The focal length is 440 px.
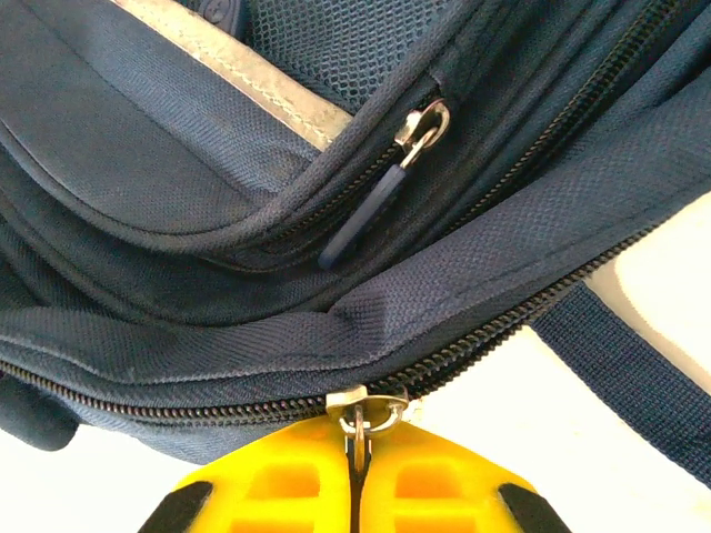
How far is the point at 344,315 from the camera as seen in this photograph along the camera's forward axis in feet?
0.264

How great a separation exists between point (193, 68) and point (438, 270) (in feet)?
0.258

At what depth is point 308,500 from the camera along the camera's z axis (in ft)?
0.198

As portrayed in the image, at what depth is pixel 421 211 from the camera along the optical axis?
95 mm

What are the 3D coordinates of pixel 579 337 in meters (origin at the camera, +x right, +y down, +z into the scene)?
(0.071, 0.021, 0.137)

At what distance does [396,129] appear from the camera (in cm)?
8.5

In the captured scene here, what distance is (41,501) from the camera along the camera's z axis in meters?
0.211

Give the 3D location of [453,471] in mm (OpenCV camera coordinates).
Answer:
(16, 32, 69)

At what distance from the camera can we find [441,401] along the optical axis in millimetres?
159

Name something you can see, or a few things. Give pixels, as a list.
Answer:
- student bag (167, 167)

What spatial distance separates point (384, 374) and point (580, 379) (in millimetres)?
94

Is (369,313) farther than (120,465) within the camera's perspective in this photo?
No

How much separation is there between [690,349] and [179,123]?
16.4 cm

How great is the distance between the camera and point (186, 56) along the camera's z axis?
0.108 m

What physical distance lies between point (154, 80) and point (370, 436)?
10.1 centimetres

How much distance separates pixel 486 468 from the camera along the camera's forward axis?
0.224 feet

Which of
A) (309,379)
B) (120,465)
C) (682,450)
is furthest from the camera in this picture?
(120,465)

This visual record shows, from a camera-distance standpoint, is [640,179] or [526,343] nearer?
[640,179]
